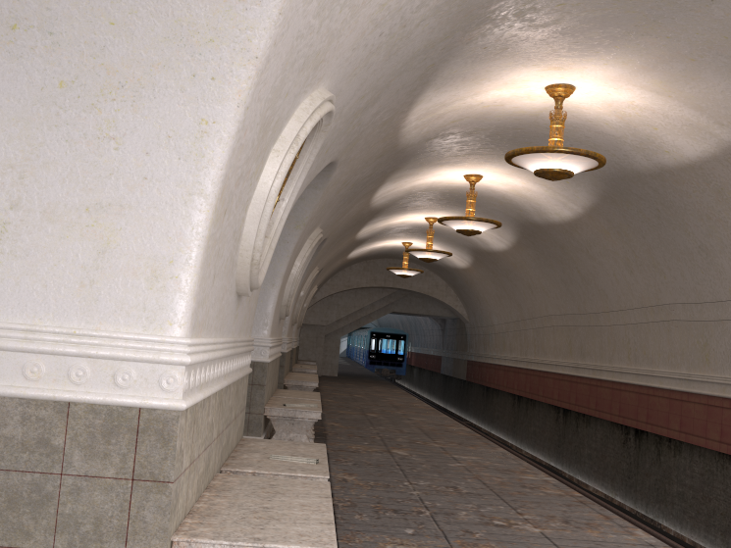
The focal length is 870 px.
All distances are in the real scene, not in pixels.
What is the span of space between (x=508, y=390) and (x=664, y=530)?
33.6 ft

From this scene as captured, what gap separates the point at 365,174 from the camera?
413 inches

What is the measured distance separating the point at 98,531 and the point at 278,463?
85.5 inches

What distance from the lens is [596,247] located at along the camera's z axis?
14.0 meters

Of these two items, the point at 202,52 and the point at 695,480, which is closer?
the point at 202,52

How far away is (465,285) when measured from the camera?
25656 millimetres

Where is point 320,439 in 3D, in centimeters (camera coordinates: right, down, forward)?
(-57, 209, 1093)

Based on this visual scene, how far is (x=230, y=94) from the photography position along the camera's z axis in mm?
3078

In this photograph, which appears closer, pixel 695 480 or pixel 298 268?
pixel 298 268

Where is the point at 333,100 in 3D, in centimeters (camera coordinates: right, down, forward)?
(-18, -96, 485)

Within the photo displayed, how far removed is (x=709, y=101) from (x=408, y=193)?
7.19 meters

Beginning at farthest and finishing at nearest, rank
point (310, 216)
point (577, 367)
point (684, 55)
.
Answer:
1. point (577, 367)
2. point (310, 216)
3. point (684, 55)

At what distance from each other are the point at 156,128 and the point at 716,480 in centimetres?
989

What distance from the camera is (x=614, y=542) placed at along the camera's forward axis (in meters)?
6.16

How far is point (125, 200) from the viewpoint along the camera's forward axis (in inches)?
124

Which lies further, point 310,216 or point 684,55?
point 310,216

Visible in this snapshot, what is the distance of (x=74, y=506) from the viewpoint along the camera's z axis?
3.08m

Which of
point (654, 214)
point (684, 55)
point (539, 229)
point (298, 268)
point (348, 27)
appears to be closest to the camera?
point (348, 27)

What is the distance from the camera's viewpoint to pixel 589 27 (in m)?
7.15

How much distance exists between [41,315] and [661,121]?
742 cm

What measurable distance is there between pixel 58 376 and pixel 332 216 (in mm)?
8472

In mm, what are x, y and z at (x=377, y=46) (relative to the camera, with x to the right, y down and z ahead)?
(71, -1363, 5231)

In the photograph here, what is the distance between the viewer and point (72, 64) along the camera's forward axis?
3.04 meters
